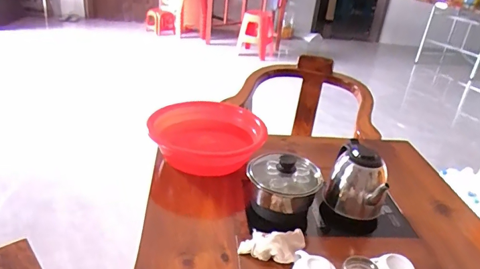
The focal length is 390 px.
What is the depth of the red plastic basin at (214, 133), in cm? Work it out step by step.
Endpoints: (148, 133), (268, 133)
True size ~ 32.9 cm
Apparent size = 268 - 148 = 120 px
Depth = focal length * true size / apparent size = 390 * 32.9 / 120 = 106.9 cm
